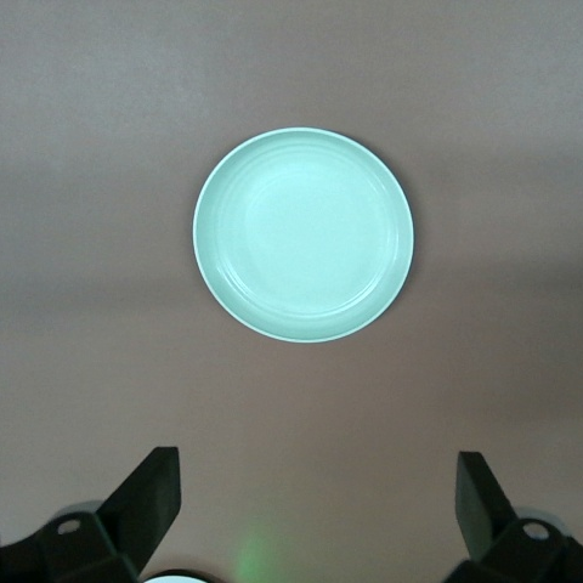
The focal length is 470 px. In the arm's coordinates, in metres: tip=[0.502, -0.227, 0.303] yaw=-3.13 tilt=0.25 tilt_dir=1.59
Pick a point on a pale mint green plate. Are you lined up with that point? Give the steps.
Pale mint green plate: pixel (303, 219)
Where the gripper would land: (336, 256)
Error right in the image ≈ -0.030 m
Error up in the image ≈ 0.035 m
Image right, in the arm's axes = (cos(yaw), sin(yaw)) = (cos(-3.13), sin(-3.13)) = (-1.000, -0.012)
Image up, in the arm's axes = (-sin(yaw), cos(yaw)) = (0.012, -1.000)
Move = error right * image right + error up * image up = -0.030 * (-1.000, -0.012) + 0.035 * (0.012, -1.000) = (0.030, -0.035) m
Target = tip + move = (0.502, -0.227) + (0.030, -0.035) = (0.532, -0.262) m
Length of the move = sqrt(0.030^2 + (-0.035)^2) = 0.046 m
Lined up (within 0.02 m)? 0.046 >= 0.02, so no
